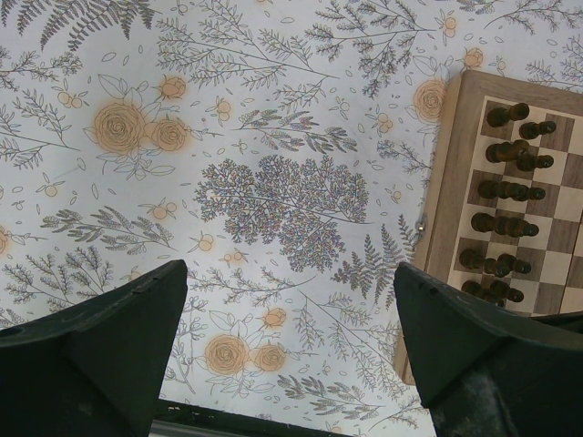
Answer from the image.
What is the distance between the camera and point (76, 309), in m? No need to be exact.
0.09
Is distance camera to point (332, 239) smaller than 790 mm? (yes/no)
Yes.
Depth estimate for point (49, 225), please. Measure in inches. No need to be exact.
12
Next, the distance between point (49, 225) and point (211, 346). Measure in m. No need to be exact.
0.17
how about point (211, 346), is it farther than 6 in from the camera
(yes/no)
Yes.
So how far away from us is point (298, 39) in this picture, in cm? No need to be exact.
31
